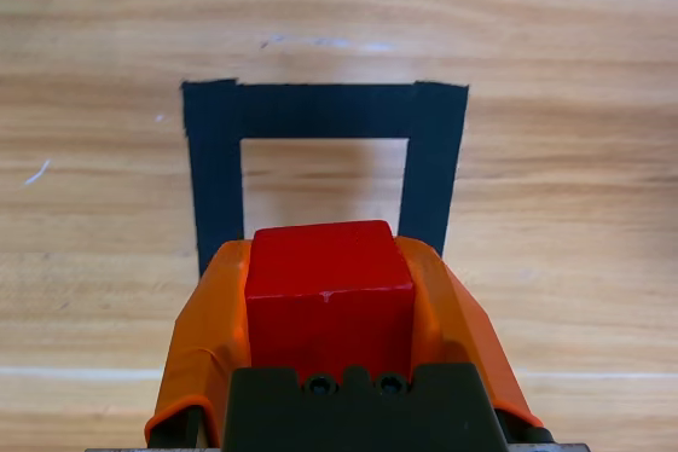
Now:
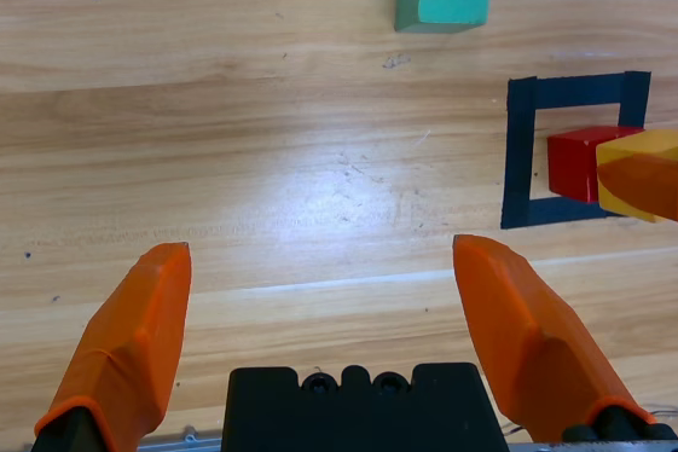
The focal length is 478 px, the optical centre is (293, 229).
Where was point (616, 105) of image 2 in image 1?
[400, 144]
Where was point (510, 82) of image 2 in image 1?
[185, 87]
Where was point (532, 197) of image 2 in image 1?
hidden
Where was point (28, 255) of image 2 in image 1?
out of view
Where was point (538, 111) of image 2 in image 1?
[246, 143]
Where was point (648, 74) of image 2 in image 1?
[463, 90]
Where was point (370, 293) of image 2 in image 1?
[6, 387]
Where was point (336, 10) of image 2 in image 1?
out of view
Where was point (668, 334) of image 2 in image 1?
out of view
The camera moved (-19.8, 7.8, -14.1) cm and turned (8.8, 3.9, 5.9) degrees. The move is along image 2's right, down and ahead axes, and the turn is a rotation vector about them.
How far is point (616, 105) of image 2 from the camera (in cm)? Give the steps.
Match in image 1: (400, 144)
Lens distortion: small
Corrected for the turn = (400, 144) rotated by (-8.8, -3.9, -5.9) degrees = (360, 210)
Parallax in x = 360 - 616 = -256 px
Pixels from centre = 360 - 293 = 67 px
Depth = (focal length * move right - pixels from centre * move ahead) / parallax = (478 * (-19.8) - 67 * (-14.1)) / (-256) = (-9464.4 - (-944.7)) / (-256) = -8519.7 / (-256) = 33.3 cm
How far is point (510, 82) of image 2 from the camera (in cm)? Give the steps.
Match in image 1: (185, 87)
Lens distortion: small
Corrected for the turn = (185, 87) rotated by (-8.8, -3.9, -5.9) degrees = (144, 175)
Parallax in x = 144 - 510 = -366 px
Pixels from centre = 144 - 293 = -149 px
Depth = (focal length * move right - pixels from centre * move ahead) / parallax = (478 * (-19.8) - (-149) * (-14.1)) / (-366) = (-9464.4 - 2100.9) / (-366) = -11565.3 / (-366) = 31.6 cm
